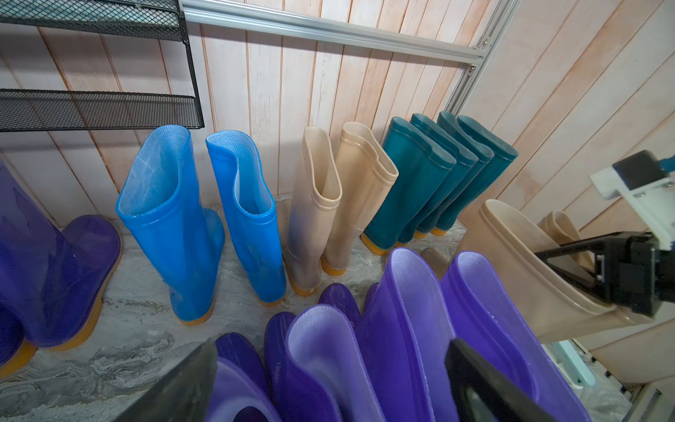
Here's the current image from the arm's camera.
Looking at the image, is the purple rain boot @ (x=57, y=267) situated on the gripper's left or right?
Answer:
Left
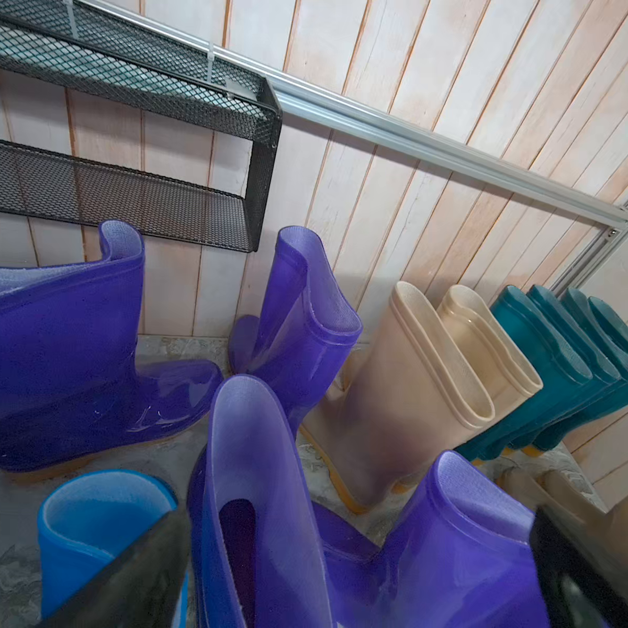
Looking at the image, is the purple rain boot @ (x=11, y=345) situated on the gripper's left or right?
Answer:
Left
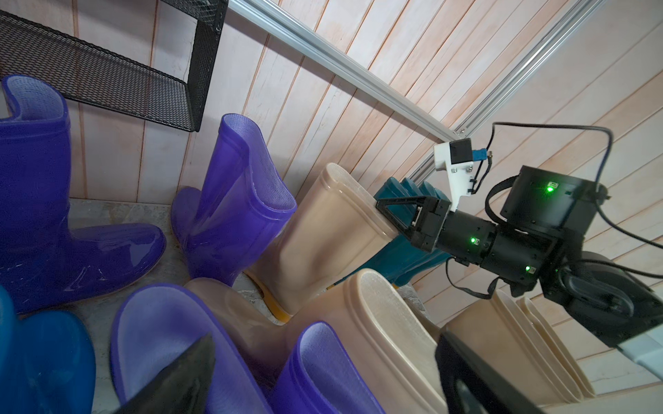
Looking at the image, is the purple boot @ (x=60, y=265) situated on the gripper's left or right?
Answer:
Left
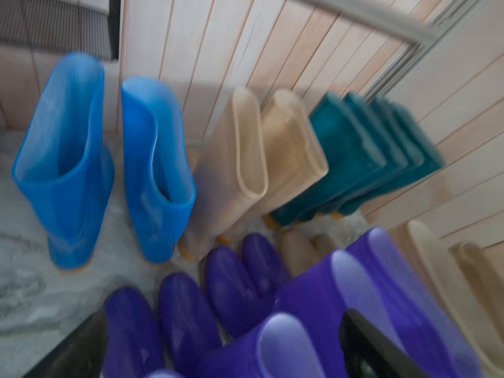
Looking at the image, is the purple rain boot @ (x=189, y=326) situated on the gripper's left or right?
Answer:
Left
